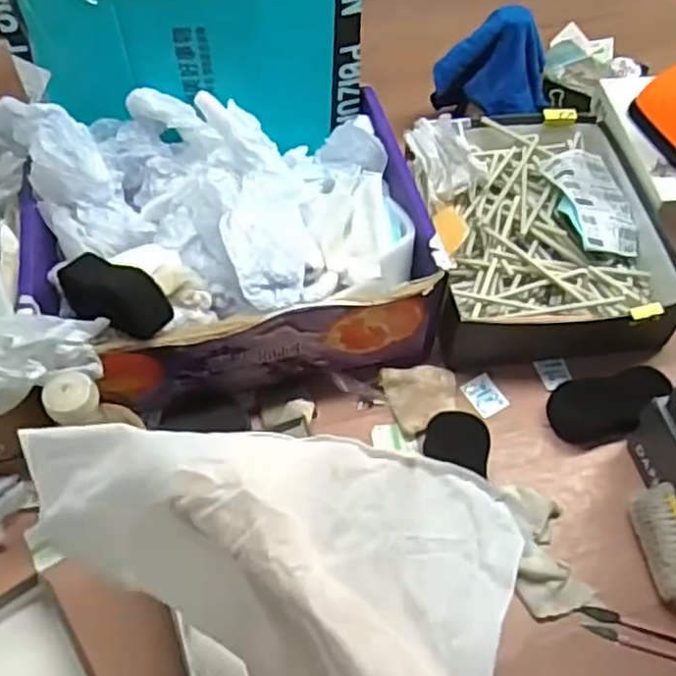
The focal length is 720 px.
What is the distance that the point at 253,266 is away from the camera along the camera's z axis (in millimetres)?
667

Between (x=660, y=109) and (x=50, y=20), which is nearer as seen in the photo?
(x=50, y=20)

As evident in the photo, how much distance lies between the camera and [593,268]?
2.688ft

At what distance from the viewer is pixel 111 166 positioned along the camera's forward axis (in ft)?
2.496

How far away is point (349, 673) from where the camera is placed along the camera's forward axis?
1.137 ft

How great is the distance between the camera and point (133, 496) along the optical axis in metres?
0.388

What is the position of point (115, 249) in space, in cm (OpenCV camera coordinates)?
(-22.3, -8.9, 71.9)

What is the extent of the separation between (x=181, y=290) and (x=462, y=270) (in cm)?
33.9

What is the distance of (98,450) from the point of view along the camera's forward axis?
1.298ft

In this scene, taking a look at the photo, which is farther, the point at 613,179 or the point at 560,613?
the point at 613,179

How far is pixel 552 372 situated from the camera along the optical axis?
796 mm

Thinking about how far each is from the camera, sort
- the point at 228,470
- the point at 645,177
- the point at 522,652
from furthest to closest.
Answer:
the point at 645,177 > the point at 522,652 > the point at 228,470

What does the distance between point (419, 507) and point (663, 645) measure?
38.3cm

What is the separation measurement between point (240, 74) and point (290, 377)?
1.084 feet

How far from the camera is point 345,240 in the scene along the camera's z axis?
74.9 cm

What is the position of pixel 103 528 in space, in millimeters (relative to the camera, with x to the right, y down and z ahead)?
(-133, 107, 414)

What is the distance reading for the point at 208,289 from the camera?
2.333 ft

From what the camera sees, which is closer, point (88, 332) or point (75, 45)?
point (88, 332)

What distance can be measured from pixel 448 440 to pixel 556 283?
0.732 feet

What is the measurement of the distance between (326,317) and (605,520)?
35.0cm

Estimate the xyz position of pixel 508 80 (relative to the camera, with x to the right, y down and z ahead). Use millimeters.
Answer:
(210, -317, 871)

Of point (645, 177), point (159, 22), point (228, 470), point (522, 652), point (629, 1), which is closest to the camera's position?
point (228, 470)

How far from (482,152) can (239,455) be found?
2.085ft
